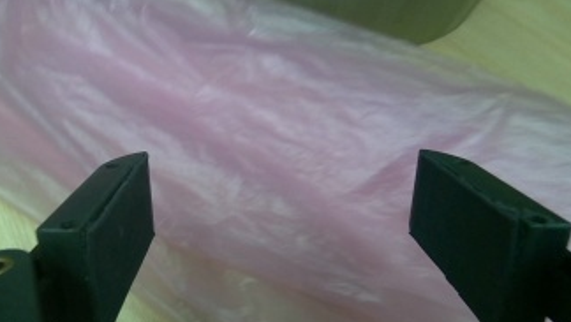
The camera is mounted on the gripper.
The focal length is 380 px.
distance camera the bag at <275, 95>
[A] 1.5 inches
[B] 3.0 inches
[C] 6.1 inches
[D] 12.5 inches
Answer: C
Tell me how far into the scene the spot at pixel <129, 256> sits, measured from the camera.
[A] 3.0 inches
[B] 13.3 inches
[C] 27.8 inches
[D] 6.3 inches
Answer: A
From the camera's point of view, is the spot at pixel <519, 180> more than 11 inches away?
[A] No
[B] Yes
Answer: A
